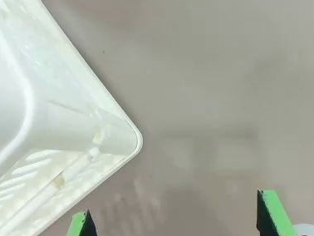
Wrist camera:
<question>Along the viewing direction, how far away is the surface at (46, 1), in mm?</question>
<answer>296 mm</answer>
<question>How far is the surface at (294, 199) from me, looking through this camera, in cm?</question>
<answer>22.9 cm</answer>
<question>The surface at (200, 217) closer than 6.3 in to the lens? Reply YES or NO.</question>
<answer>NO</answer>
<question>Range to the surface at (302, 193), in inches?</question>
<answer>9.0 in</answer>
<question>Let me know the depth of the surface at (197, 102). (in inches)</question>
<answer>10.0 in</answer>
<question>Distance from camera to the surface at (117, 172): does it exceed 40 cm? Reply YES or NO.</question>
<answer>NO</answer>
